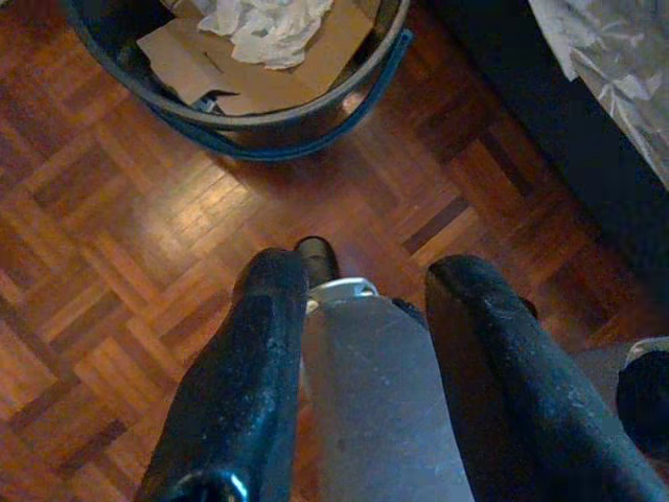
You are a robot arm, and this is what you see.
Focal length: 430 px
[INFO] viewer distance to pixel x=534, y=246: 0.668 meters
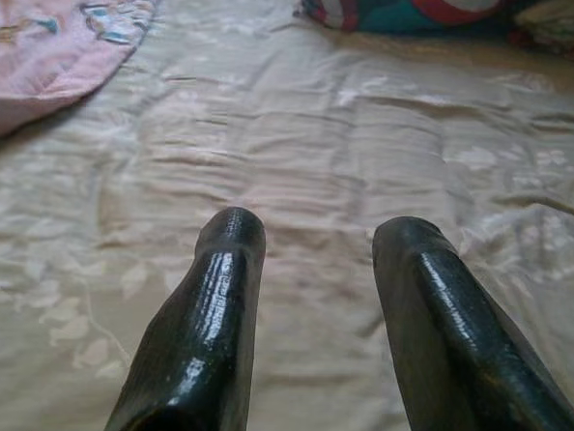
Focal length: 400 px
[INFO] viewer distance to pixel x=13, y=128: 0.447 meters
